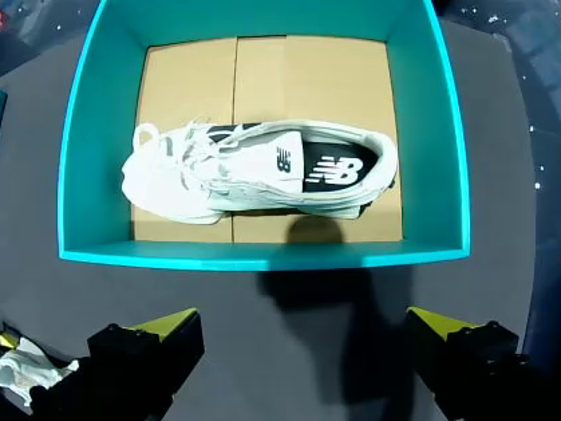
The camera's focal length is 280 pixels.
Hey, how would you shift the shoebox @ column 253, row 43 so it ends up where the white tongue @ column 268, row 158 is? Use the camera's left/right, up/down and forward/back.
39 millimeters to the right, then 187 millimeters down, then 99 millimeters back
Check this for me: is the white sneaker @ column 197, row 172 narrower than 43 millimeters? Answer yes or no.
no
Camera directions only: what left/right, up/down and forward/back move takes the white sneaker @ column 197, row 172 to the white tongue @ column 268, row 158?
64 millimeters to the right, then 10 millimeters up, then 2 millimeters forward
